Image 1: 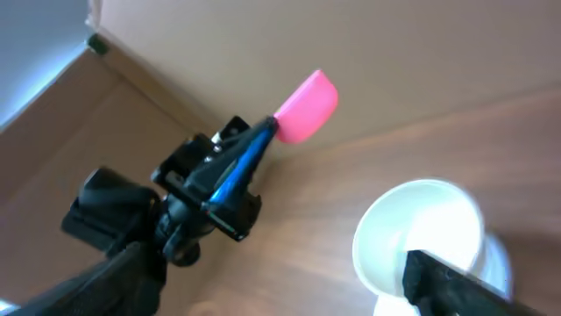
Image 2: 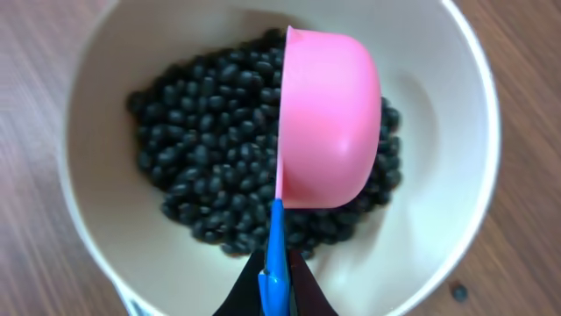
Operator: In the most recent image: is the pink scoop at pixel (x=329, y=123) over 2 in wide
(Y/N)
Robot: N
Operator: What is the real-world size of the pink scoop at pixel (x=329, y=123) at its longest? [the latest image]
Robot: I'd say 2.8 in.
